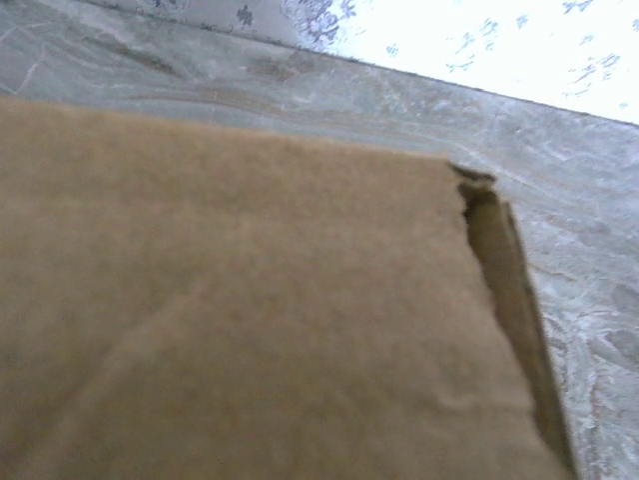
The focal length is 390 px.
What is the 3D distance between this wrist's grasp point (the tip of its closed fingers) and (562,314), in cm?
20.6

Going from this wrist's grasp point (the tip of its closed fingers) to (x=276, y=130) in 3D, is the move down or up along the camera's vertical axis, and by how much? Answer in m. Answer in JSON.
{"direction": "up", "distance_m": 0.107}

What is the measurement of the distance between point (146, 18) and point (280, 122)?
128mm

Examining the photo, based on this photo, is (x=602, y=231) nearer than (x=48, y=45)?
No

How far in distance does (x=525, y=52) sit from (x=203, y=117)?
260 mm

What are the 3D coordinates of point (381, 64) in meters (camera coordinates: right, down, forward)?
(0.050, -0.145, 0.319)

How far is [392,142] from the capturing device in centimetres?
27.6

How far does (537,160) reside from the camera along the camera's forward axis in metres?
0.31

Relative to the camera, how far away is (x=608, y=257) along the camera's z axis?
273 millimetres

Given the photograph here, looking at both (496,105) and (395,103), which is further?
(496,105)

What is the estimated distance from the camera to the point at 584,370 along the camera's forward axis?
0.22 metres

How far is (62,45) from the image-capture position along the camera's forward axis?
244 mm

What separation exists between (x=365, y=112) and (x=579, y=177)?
7.18 inches

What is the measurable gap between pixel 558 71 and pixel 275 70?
9.47 inches

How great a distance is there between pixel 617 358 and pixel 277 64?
0.968ft

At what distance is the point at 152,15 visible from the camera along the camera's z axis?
280 millimetres

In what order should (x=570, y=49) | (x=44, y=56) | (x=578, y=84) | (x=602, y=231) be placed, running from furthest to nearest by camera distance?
1. (x=578, y=84)
2. (x=570, y=49)
3. (x=602, y=231)
4. (x=44, y=56)

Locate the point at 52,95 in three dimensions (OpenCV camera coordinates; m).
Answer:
(-0.155, -0.084, 0.223)

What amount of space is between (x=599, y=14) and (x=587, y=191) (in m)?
0.13

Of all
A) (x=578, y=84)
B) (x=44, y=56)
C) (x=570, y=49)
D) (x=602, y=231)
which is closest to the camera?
(x=44, y=56)

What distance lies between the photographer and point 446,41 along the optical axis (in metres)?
0.30

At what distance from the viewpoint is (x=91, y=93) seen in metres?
0.23

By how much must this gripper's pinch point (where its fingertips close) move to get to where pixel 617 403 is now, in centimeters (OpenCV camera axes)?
(16.4, 5.5, 12.2)

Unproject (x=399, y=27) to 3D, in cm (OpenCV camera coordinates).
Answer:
(6.0, -16.1, 29.3)

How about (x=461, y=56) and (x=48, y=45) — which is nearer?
(x=48, y=45)

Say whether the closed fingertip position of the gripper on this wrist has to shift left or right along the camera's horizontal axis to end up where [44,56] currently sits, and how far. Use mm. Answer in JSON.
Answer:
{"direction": "left", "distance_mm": 170}

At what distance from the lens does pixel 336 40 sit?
0.988ft
